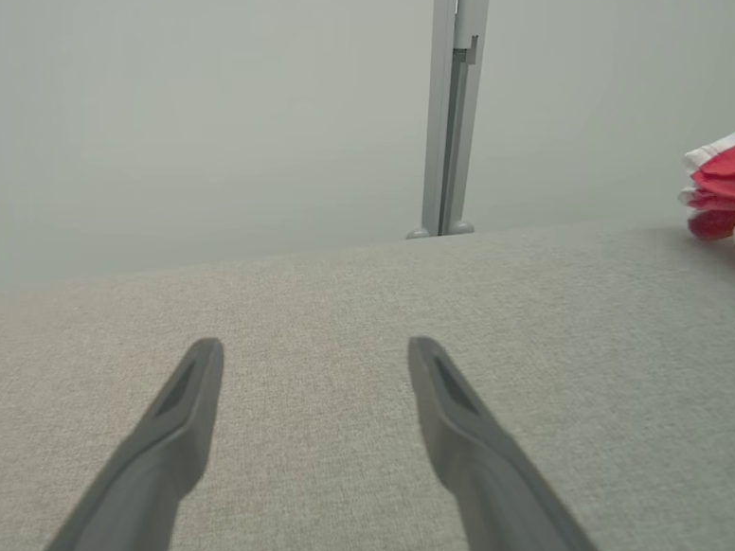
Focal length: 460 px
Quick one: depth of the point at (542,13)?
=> 65.7 cm
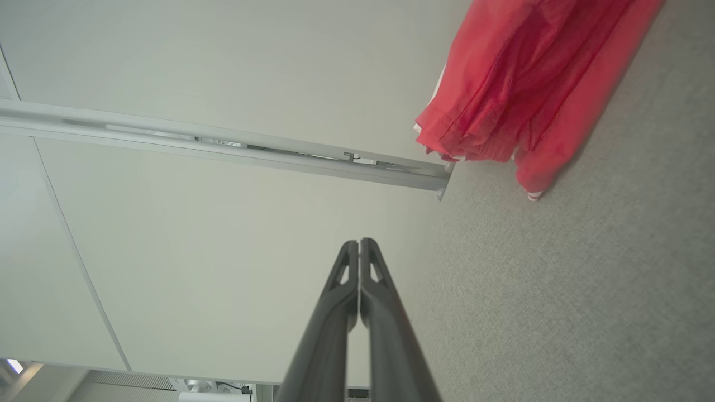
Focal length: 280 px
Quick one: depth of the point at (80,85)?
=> 58.2 cm
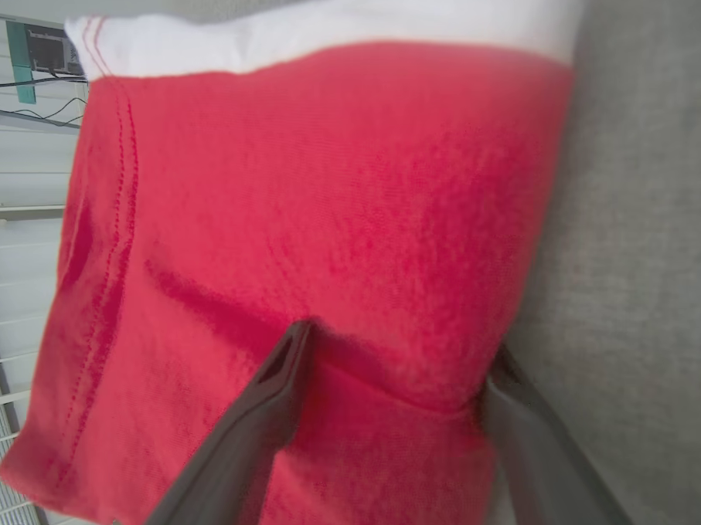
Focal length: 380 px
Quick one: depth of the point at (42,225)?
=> 191.2 cm
